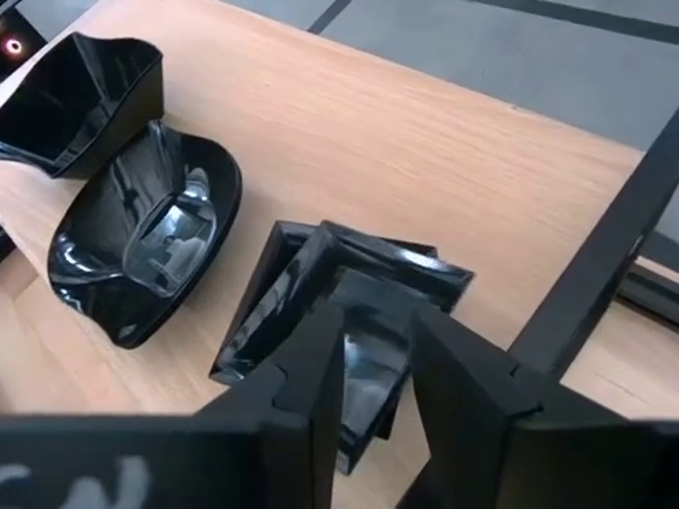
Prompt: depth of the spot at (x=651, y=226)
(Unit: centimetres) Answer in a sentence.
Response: The z-distance from the camera to the spot at (x=651, y=226) is 13.6 centimetres.

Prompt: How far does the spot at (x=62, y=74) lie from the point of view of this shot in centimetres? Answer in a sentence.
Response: Judging by eye, the spot at (x=62, y=74) is 27.4 centimetres from the camera.

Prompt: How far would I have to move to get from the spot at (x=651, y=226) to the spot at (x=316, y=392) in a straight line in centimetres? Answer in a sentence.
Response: As the crow flies, the spot at (x=651, y=226) to the spot at (x=316, y=392) is 12.2 centimetres.

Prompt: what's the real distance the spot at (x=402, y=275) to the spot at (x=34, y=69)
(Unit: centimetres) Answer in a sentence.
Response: The straight-line distance between the spot at (x=402, y=275) and the spot at (x=34, y=69) is 26.0 centimetres.

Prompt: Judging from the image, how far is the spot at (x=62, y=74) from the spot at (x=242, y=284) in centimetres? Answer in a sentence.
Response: The 3D distance between the spot at (x=62, y=74) and the spot at (x=242, y=284) comes to 19.1 centimetres.

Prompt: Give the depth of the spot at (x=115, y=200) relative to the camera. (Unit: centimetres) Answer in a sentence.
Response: Seen from the camera, the spot at (x=115, y=200) lies at a depth of 20.9 centimetres.

